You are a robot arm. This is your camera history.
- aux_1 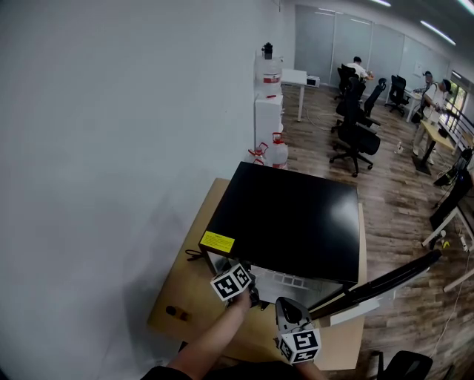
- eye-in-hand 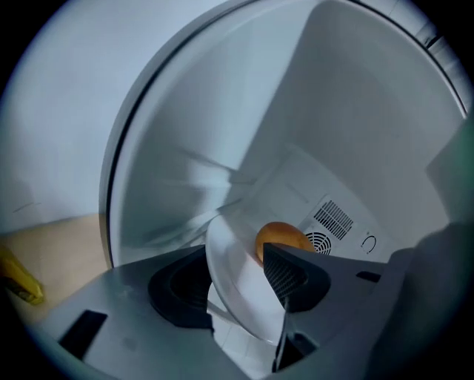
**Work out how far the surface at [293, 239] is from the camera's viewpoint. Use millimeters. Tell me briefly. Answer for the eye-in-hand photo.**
Approximately 102 mm.

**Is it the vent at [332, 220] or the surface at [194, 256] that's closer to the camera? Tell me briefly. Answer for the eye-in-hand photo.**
Going with the surface at [194, 256].

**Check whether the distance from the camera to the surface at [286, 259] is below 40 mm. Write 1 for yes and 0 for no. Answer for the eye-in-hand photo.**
0

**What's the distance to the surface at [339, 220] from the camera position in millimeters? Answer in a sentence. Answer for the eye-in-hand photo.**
It's roughly 166 mm from the lens.

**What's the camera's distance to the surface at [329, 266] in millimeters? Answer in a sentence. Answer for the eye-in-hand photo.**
I'd estimate 39 mm.

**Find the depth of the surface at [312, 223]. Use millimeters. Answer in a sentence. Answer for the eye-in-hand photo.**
I'd say 180 mm.

